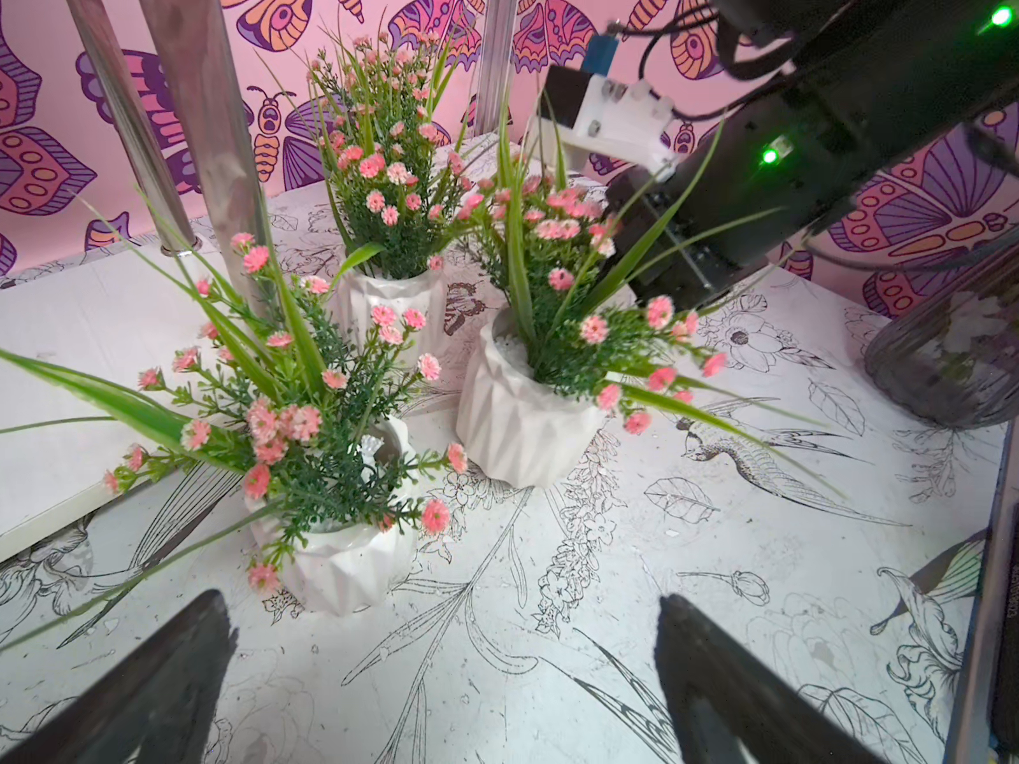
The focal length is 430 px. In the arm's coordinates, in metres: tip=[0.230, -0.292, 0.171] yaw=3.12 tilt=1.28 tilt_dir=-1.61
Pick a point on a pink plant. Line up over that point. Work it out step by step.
Pink plant: pixel (522, 410)
Where the gripper would land: (423, 742)
Offset right in the image ~ 0.049 m
Offset up in the image ~ 0.129 m
Image right, in the arm's axes = (cos(yaw), sin(yaw)) = (cos(3.12), sin(3.12)) = (-1.000, 0.022)
Image up, in the arm's axes = (-sin(yaw), cos(yaw)) = (-0.022, -1.000)
Move = offset right * image right + offset up * image up = 0.049 * (-1.000, 0.022) + 0.129 * (-0.022, -1.000) = (-0.052, -0.128) m
Goal = tip + move = (0.230, -0.292) + (-0.052, -0.128) = (0.178, -0.420) m
Distance to move = sqrt((-0.052)**2 + (-0.128)**2) = 0.138 m
Lined up to begin with (within 0.02 m)? 0.138 >= 0.02, so no
